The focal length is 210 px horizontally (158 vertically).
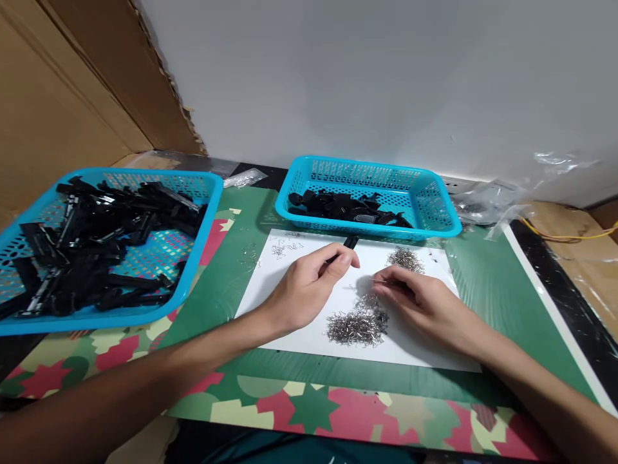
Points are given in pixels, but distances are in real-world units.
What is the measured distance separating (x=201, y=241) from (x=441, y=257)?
360 millimetres

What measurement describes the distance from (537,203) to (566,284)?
0.788 ft

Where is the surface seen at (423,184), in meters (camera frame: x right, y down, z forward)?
(0.233, -0.128, 0.408)

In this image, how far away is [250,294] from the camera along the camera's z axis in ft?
0.898

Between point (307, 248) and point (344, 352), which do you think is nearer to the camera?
point (344, 352)

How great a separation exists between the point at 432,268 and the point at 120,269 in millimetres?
448

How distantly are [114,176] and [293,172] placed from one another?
271 mm

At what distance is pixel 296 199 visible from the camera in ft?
1.057

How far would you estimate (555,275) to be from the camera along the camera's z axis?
32.6cm

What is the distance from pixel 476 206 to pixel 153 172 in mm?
560

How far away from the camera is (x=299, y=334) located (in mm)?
247

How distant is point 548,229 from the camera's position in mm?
381

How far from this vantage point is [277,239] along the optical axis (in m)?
0.333

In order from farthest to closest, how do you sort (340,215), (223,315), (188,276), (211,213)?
(340,215) → (211,213) → (223,315) → (188,276)

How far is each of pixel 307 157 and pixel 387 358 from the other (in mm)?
406

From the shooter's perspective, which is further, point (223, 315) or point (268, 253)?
point (268, 253)

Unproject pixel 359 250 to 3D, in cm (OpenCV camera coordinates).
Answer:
(8.2, 4.0, 33.1)

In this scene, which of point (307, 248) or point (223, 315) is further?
point (307, 248)

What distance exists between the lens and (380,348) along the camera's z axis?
0.241 m

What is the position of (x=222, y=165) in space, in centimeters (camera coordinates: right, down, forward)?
(-18.6, -19.0, 45.5)

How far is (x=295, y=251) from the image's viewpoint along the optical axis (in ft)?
1.055

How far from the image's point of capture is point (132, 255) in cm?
30.3

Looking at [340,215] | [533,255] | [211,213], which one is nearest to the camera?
[211,213]
